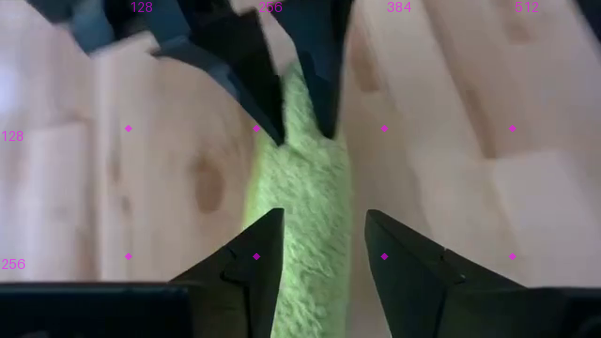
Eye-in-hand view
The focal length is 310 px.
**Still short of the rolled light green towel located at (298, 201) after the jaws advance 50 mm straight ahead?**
No.

